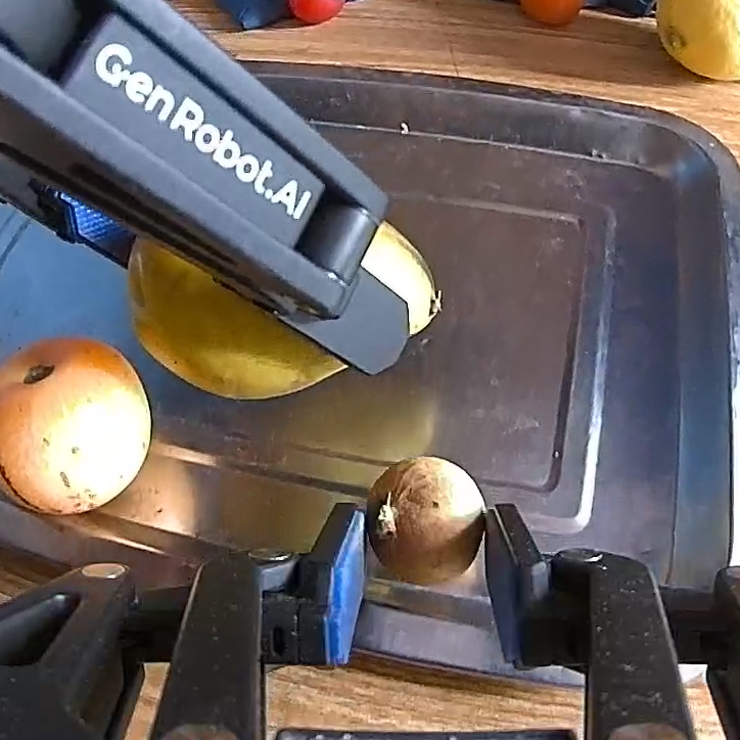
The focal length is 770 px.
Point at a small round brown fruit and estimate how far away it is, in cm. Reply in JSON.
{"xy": [426, 520], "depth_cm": 13.0}
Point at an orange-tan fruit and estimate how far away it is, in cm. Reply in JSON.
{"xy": [64, 423], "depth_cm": 16.2}
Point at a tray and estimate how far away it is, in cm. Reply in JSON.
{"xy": [734, 290], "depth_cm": 21.4}
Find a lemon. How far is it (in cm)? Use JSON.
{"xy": [723, 13], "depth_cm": 26.7}
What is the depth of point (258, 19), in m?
0.332
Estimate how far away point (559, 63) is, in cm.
30.9
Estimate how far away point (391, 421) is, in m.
0.206
